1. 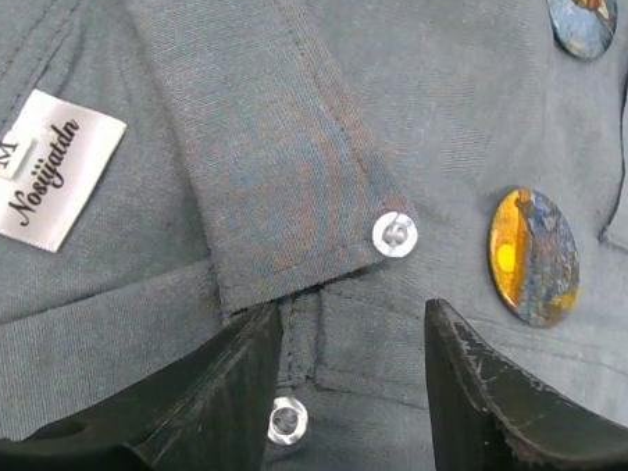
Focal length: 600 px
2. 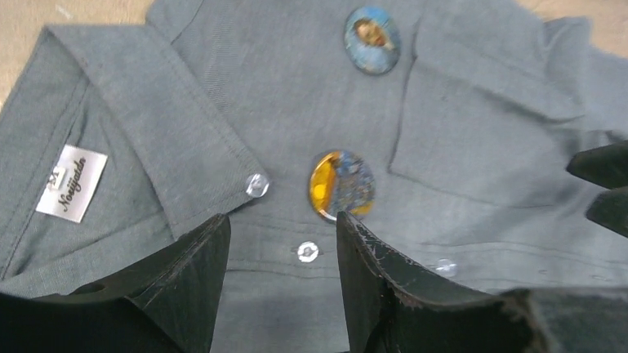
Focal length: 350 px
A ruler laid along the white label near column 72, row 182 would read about 3.3 centimeters.
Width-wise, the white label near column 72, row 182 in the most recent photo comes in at 2.2 centimeters.
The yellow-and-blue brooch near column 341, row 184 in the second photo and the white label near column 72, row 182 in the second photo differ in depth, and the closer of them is the white label.
